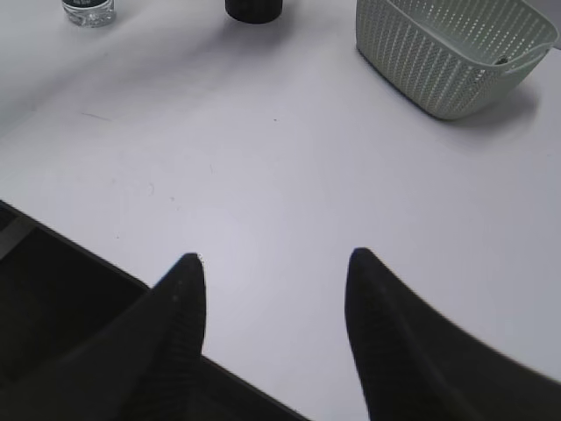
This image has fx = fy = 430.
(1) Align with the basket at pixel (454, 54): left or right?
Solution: right
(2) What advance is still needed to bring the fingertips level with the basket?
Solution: 33.5 centimeters
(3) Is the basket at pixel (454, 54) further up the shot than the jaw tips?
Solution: yes
